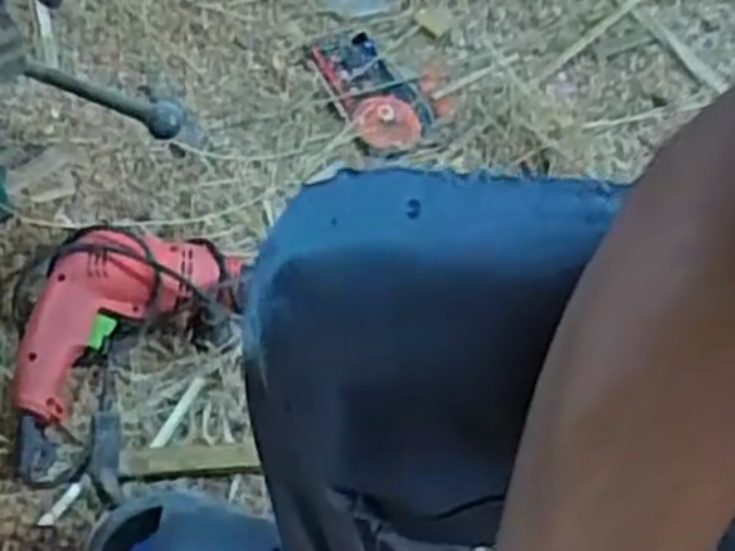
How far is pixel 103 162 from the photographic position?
97.4cm

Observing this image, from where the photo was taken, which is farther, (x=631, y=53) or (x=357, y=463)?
(x=631, y=53)

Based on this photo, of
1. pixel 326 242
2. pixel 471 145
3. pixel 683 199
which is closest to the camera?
pixel 683 199

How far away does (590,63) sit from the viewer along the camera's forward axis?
3.801 ft

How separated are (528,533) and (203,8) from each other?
3.064ft

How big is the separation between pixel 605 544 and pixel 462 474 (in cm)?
9.3

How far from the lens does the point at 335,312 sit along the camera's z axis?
38.0cm

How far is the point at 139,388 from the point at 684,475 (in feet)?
1.89

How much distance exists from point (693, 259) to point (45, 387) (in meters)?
0.57

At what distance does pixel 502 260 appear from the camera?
1.254 ft

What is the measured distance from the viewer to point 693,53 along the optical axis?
1.18 meters

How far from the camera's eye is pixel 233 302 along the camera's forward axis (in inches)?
35.03

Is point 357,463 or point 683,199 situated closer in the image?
point 683,199

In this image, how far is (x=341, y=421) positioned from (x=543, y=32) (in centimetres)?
88.3

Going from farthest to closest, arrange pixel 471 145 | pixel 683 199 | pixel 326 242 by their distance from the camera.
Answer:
pixel 471 145
pixel 326 242
pixel 683 199

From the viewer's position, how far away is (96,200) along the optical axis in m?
0.95

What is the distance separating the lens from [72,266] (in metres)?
0.82

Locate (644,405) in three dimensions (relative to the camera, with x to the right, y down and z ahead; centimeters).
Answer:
(7.8, 3.8, 31.9)

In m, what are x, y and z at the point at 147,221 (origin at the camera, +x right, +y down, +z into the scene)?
(-0.204, -0.050, 0.936)

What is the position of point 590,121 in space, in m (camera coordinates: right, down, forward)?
(0.217, -0.154, 1.102)

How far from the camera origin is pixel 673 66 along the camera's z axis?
115.7cm

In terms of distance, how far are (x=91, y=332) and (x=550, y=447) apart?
575 millimetres

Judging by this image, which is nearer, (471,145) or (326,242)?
(326,242)
